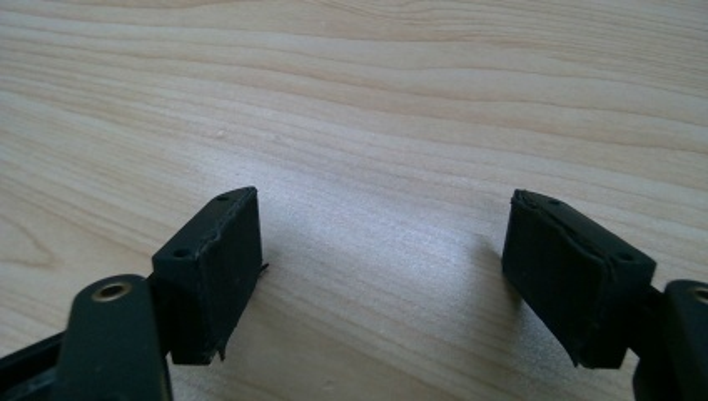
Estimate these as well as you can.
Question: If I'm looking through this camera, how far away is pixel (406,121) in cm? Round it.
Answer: 13 centimetres

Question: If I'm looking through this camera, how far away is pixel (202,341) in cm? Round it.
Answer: 6 centimetres

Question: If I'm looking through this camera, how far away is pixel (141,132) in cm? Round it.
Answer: 13 centimetres

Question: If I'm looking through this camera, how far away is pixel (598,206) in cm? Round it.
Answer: 11 centimetres

